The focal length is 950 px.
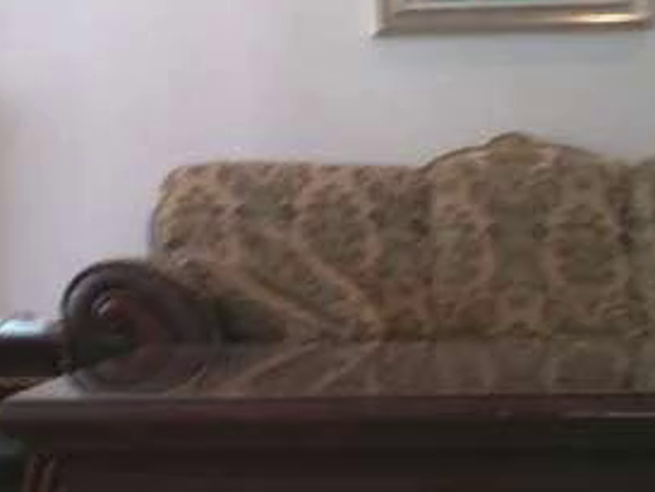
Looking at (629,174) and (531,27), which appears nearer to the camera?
(629,174)

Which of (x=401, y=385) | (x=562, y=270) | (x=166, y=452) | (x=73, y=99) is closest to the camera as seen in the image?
(x=166, y=452)

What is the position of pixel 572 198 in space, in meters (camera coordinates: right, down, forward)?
(0.638, -0.120, 2.614)

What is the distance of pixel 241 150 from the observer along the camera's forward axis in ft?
9.373

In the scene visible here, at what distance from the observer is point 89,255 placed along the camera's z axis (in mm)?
2762

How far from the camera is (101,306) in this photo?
6.294 feet

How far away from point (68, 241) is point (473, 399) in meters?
2.273

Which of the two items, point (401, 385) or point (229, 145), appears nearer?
point (401, 385)

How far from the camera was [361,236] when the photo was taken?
2.543 meters

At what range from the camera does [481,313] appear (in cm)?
252.0

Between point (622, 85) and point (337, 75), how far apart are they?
0.829 m

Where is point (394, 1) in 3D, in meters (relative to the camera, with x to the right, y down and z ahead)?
(0.189, -0.714, 2.902)

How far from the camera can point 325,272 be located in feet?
6.985

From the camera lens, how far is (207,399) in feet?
2.362

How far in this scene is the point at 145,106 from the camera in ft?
9.348

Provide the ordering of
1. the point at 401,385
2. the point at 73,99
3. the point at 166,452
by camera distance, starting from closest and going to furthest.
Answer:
the point at 166,452 → the point at 401,385 → the point at 73,99

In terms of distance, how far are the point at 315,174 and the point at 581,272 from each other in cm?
74.1

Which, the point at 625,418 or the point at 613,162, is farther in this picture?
the point at 613,162

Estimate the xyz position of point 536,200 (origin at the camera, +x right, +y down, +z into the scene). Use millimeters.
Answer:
(543, -114, 2601)

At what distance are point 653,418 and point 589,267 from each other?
6.207 ft

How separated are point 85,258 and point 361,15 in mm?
1086

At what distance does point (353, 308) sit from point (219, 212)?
0.601 metres

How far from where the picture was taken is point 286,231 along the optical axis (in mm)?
2504
